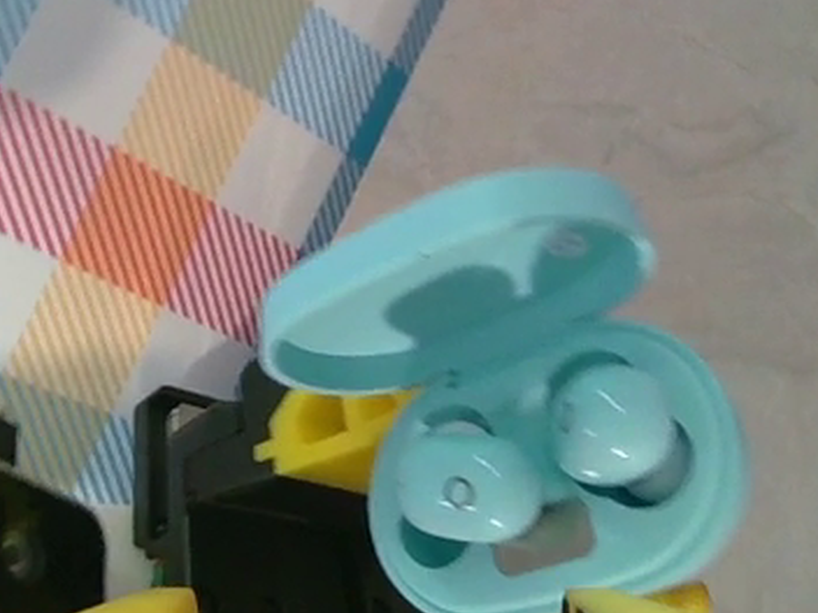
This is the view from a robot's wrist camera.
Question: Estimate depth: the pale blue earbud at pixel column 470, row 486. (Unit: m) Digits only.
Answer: 0.130

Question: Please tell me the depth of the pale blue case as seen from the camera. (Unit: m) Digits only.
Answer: 0.133

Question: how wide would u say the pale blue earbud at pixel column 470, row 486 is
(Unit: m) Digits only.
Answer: 0.020

